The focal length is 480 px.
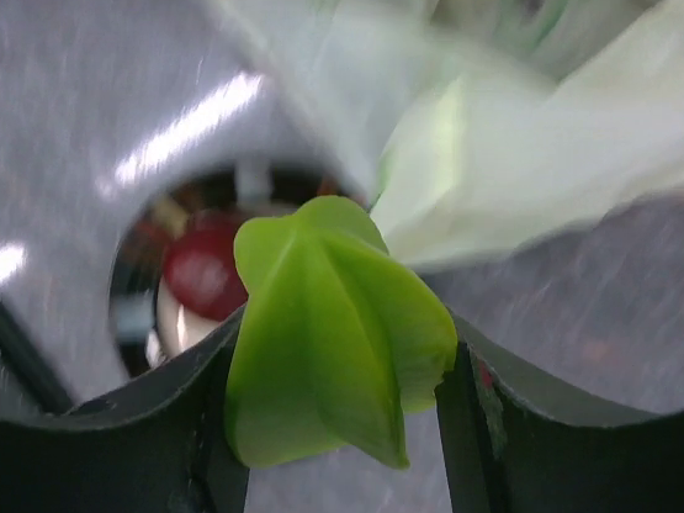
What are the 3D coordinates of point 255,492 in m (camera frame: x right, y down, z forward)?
(-0.071, 0.194, 0.398)

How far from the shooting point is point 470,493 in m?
0.101

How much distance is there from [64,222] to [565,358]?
39.1cm

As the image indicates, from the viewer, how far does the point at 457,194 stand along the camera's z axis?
0.180 m

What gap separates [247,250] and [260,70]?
26.0 cm

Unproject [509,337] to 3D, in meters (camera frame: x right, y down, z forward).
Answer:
(0.124, 0.060, 0.354)

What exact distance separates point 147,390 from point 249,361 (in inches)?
0.93

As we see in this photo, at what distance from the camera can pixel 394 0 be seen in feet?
1.049

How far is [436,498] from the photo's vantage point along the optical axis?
38.4cm

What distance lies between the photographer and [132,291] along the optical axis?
13.83 inches

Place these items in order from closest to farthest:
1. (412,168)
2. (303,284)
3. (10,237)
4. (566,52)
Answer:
(303,284), (412,168), (566,52), (10,237)

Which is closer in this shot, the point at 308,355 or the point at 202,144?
the point at 308,355

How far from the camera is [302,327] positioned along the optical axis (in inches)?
4.04

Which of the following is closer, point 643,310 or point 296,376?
point 296,376

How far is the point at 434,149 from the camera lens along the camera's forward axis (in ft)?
0.601

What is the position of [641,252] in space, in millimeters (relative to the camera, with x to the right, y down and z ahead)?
(213, -3, 334)

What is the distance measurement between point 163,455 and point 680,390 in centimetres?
40.1

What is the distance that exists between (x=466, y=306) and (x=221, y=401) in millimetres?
281

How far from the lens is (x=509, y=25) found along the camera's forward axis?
316 mm

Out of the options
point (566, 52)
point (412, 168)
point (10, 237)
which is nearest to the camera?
point (412, 168)

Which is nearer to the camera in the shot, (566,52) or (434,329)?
(434,329)

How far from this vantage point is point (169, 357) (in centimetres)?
36.4

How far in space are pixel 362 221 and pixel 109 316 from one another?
0.328 metres
